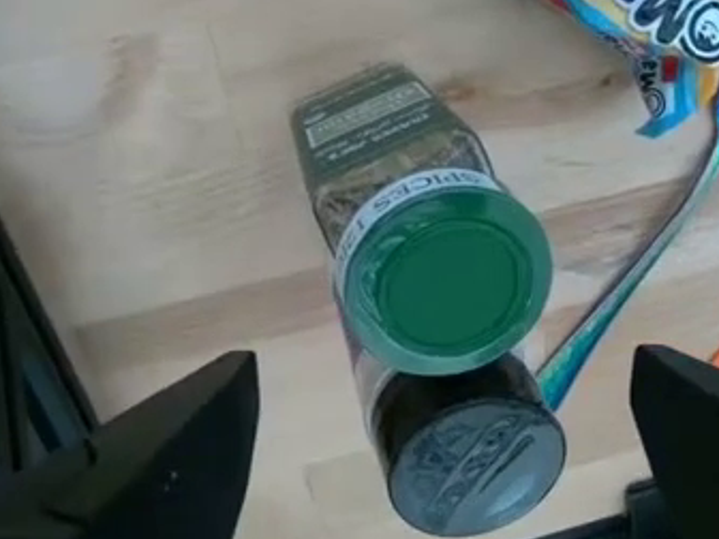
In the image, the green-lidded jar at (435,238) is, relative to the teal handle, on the left.
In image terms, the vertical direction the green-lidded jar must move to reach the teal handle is down.
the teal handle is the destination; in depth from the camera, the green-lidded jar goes farther
